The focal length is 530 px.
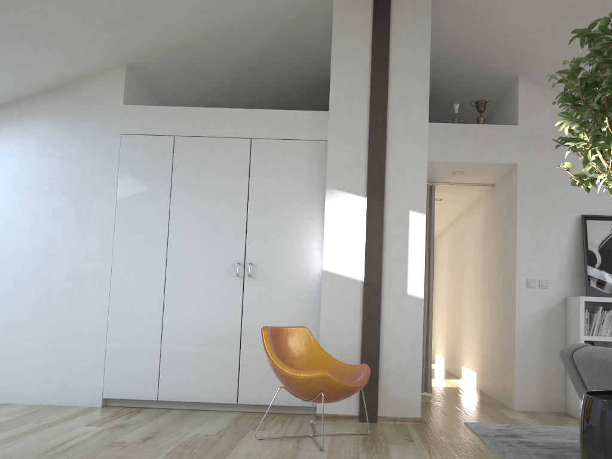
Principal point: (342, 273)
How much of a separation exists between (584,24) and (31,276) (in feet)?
15.7

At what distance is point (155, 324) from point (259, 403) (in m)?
1.06

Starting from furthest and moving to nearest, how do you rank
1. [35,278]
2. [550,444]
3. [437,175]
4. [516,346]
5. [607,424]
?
[437,175]
[516,346]
[35,278]
[550,444]
[607,424]

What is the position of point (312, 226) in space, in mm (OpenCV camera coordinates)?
(-244, -387, 4343)

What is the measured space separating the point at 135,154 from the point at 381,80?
2.11m

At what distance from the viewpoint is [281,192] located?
172 inches

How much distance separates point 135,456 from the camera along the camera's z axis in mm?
2904

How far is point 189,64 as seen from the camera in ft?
15.8

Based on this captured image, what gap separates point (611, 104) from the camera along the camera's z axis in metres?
2.04

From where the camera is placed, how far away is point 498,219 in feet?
18.4

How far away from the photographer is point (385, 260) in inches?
164

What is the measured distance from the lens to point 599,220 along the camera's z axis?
16.2 ft

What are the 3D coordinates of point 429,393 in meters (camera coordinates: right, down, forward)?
(0.94, 1.30, 5.73)

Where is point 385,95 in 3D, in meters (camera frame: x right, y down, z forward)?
(0.34, -1.42, 4.24)

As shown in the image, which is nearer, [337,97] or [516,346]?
[337,97]

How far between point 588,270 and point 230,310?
10.5 ft

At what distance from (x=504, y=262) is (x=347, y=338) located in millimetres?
2089

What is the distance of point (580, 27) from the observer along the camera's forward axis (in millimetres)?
4082

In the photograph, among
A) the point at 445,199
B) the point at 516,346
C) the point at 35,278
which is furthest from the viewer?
the point at 445,199

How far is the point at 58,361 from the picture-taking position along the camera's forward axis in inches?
169

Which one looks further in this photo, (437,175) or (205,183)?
(437,175)

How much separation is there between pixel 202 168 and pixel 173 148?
0.30 m

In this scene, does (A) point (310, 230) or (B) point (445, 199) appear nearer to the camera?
(A) point (310, 230)
